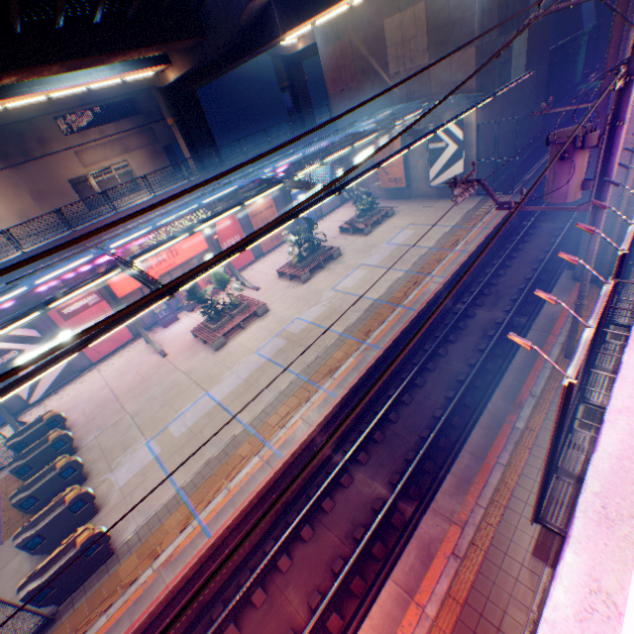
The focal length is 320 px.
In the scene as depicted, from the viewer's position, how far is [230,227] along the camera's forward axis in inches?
923

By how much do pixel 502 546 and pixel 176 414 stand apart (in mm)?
12587

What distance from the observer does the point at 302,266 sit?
2109cm

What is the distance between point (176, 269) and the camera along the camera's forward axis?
2158 cm

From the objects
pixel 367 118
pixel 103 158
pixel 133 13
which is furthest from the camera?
pixel 103 158

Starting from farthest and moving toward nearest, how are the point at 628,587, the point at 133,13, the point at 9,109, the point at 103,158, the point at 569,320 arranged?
the point at 103,158 > the point at 9,109 > the point at 133,13 > the point at 569,320 > the point at 628,587

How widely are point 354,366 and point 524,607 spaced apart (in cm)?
844

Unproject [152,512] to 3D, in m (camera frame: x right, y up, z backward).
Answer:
(-5.55, -6.58, -10.66)

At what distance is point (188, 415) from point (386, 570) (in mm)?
9539

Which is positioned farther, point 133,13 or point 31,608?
point 133,13

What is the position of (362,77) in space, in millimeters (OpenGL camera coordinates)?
(3477, 18454, -24453)

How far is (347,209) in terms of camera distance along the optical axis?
30000mm

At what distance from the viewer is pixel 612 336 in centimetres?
1116

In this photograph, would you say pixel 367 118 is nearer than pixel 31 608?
No

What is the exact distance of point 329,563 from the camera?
9227 mm

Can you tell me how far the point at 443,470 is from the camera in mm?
10125

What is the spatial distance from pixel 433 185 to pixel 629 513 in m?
26.0

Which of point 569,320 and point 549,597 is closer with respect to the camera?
point 549,597

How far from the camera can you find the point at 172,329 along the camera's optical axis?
2062 centimetres

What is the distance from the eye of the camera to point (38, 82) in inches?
718

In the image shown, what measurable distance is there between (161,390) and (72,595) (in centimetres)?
793

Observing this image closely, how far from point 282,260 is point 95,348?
1362 centimetres

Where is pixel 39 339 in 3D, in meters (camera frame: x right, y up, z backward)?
(-15.08, -1.21, -17.20)
